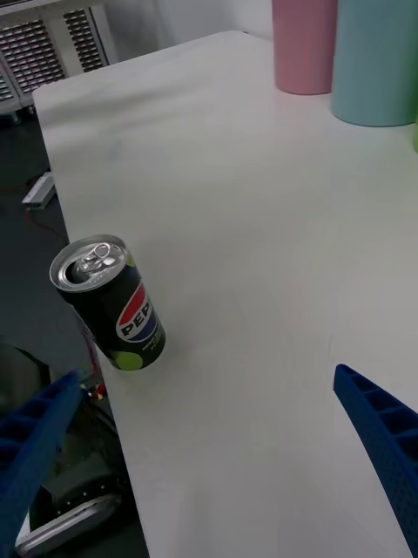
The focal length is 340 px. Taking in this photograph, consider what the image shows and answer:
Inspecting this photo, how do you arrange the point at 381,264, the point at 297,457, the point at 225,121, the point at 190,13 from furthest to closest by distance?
the point at 190,13, the point at 225,121, the point at 381,264, the point at 297,457

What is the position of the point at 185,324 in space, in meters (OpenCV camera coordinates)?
(-0.018, 0.038, 0.302)

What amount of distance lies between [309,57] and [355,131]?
0.174 m

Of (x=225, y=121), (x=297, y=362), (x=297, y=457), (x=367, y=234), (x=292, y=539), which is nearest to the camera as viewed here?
(x=292, y=539)

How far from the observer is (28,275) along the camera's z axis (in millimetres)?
1670

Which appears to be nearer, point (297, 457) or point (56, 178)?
point (297, 457)

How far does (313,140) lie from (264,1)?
60.3cm

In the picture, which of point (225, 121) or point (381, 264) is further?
point (225, 121)

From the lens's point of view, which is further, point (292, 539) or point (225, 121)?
point (225, 121)

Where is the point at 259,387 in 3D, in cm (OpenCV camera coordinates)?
(4.0, 7.8, 25.3)

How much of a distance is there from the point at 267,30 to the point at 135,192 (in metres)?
0.712

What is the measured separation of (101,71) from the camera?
911mm

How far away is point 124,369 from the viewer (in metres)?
0.277

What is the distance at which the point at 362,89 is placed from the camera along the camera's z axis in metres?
0.465

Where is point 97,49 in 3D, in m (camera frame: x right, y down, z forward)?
(-0.956, -2.063, 3.001)

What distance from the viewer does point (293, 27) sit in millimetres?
540

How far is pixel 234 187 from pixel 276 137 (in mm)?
142

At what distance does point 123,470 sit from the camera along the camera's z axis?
735mm

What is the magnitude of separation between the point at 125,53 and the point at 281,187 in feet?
8.260

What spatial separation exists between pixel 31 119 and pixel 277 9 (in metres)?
3.331

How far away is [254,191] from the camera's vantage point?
16.71 inches

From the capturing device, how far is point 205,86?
27.84 inches

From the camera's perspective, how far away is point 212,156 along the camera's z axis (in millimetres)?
501
